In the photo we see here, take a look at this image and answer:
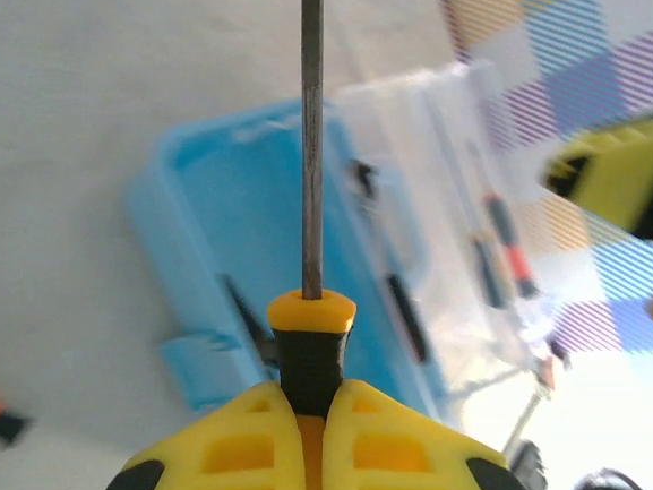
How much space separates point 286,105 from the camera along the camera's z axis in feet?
0.925

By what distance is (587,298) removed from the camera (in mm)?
705

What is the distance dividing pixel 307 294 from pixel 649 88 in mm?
683

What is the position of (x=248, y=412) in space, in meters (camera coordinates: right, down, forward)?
(-0.014, 0.029, 0.077)

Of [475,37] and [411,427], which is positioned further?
[475,37]

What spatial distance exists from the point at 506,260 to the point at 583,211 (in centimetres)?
40.3

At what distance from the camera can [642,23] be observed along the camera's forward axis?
0.568m

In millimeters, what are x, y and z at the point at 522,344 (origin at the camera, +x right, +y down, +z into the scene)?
(158, 80, 363)

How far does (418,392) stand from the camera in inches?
11.82

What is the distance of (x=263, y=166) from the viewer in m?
0.354

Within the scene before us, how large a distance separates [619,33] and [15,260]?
0.711m

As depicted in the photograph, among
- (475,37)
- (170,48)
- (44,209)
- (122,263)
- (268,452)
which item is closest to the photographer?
(268,452)

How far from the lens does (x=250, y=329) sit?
313mm

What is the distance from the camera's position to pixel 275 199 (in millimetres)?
356

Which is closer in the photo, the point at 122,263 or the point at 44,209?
the point at 44,209

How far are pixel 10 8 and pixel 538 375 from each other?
0.688 metres

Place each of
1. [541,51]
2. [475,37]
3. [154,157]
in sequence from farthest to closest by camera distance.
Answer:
1. [475,37]
2. [541,51]
3. [154,157]

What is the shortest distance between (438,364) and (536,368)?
37.6cm

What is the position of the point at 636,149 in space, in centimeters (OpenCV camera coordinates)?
(14.3, -4.4, 20.8)

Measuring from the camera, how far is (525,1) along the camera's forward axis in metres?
0.640

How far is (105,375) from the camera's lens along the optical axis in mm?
249

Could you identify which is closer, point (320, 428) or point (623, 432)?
point (320, 428)

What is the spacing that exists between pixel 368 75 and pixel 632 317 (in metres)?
0.538
